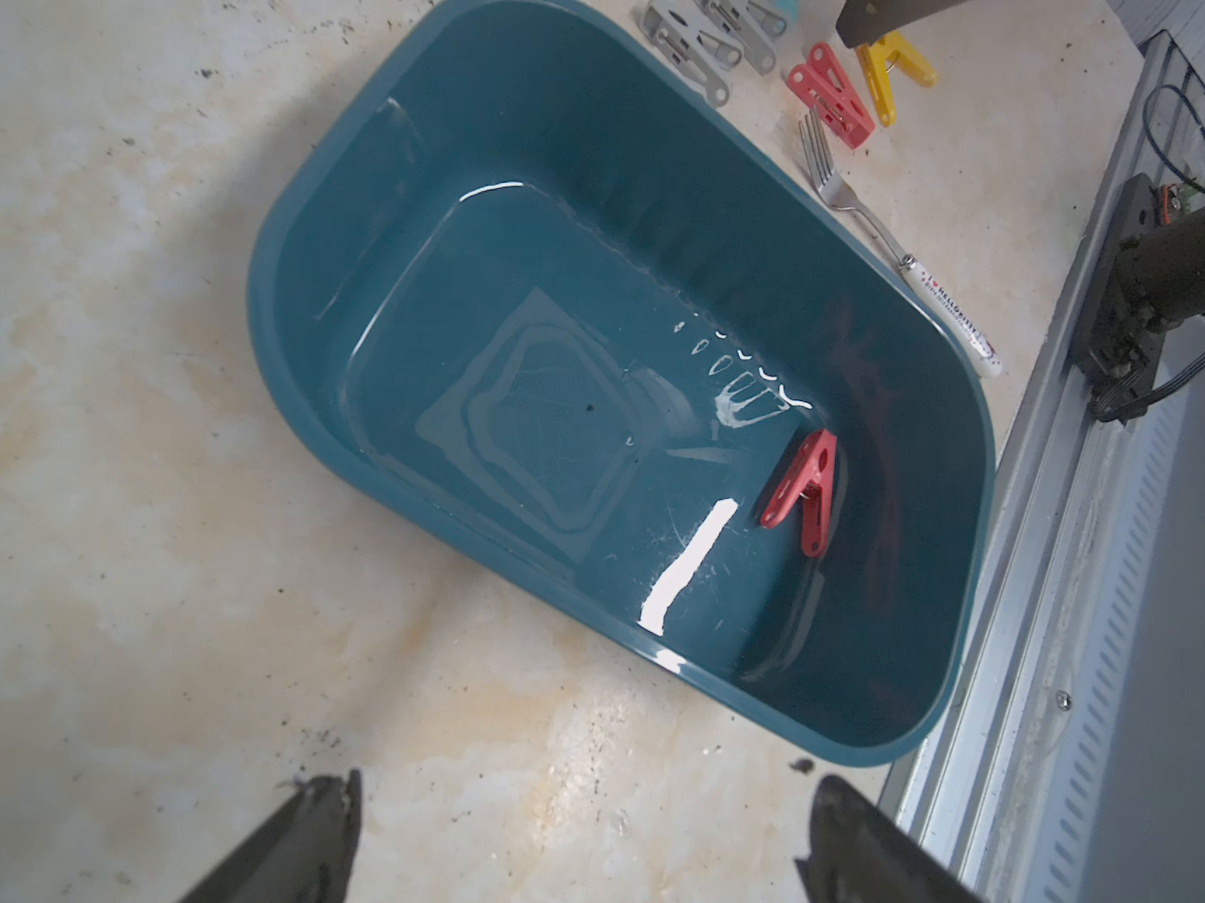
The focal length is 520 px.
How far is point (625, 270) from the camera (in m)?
0.223
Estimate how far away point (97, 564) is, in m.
0.150
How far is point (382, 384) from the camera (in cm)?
18.2
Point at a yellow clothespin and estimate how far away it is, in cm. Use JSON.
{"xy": [872, 53], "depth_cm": 30.7}
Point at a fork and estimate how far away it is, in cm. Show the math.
Position in the image: (831, 186)
Opposite edges: (800, 132), (986, 376)
Apparent span = √((986 - 800)² + (376 - 132)²) = 307 px
Real span ≈ 16.8 cm
Distance = focal length · real span / apparent span = 520 · 16.8 / 307 = 28.5 cm
